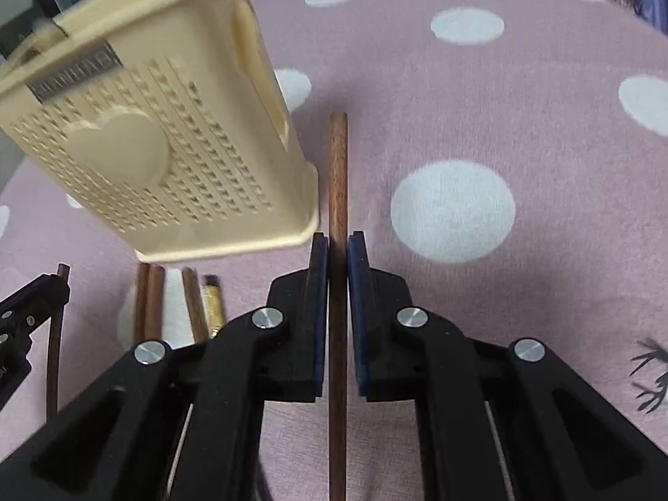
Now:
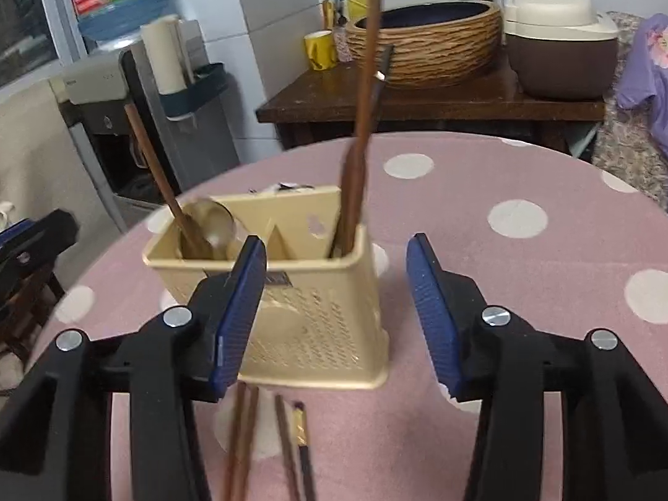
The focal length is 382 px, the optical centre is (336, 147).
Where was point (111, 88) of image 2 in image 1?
[19, 1]
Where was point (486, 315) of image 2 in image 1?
on the gripper
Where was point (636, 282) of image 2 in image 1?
[629, 87]
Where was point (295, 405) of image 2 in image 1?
[207, 281]
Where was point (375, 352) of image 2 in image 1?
[287, 180]
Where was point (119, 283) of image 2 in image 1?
[32, 189]
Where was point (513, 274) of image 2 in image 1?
[471, 80]
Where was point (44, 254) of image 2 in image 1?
moved
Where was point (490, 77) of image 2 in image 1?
out of view
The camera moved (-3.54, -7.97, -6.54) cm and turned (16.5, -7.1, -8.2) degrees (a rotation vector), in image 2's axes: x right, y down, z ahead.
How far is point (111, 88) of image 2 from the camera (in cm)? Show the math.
Match in image 1: (19, 1)
Lens distortion: too large to triangulate
Depth by eye: about 77.1 cm
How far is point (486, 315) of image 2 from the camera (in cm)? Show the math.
Match in image 1: it moves with the camera, so can't triangulate
Depth by eye: about 7.7 cm
